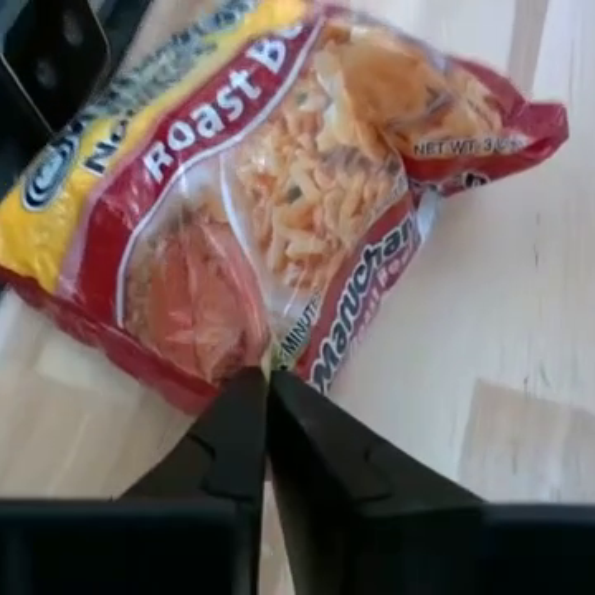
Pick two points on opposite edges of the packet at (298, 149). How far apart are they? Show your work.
Real size ≈ 10.1 cm
Edges: (105, 353), (408, 34)
Size in the image = √((408 - 105)² + (353 - 34)²) = 440 px
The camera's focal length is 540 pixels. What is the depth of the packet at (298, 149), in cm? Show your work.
Distance = focal length · real size / size in the image = 540 · 10.1 / 440 = 12.4 cm
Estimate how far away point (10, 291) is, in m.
0.164
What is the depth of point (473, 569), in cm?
3.6
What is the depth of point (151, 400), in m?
0.148
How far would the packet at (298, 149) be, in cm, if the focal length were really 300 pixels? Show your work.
Distance = focal length · real size / size in the image = 300 · 10.1 / 440 = 6.9 cm
